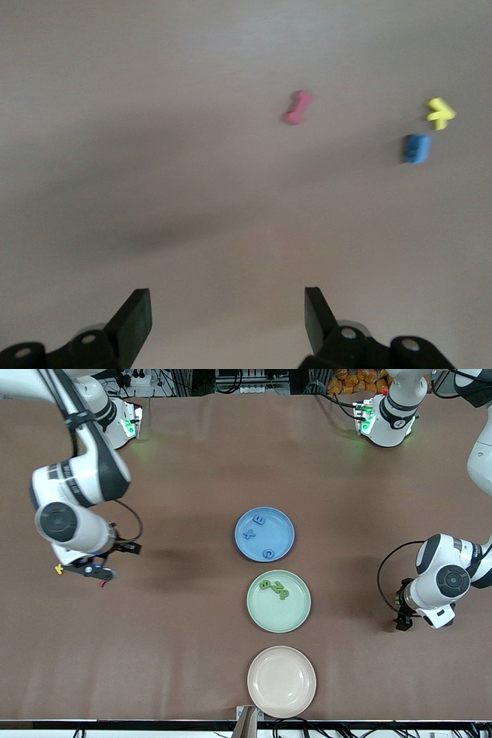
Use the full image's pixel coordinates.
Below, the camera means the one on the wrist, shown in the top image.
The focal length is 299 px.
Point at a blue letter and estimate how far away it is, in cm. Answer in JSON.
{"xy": [417, 147], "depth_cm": 33.1}
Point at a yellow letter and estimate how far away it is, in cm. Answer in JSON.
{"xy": [440, 113], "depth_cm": 32.9}
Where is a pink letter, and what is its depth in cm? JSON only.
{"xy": [298, 107], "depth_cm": 30.4}
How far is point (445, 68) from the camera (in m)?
0.316
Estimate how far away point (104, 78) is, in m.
0.271
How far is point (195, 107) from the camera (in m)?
0.292
